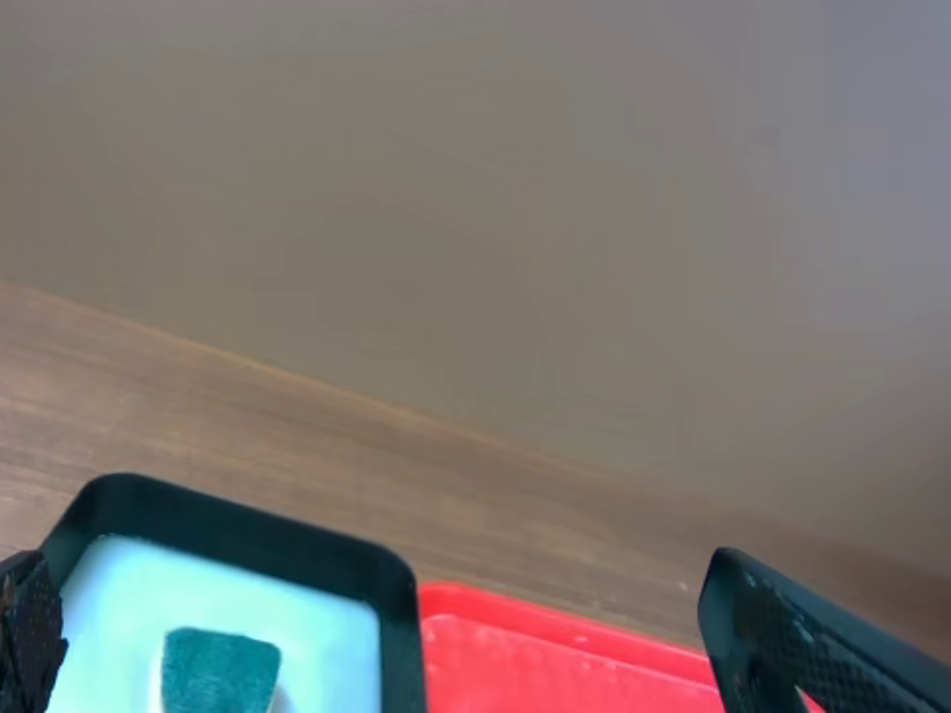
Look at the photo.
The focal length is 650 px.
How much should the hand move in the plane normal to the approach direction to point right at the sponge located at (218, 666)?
Move 7.0 cm left and 17.1 cm down.
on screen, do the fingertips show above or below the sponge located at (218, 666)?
The fingertips appear above the sponge located at (218, 666) in the picture.
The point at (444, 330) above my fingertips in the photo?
Yes.
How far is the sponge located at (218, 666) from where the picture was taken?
27.8 cm, roughly.
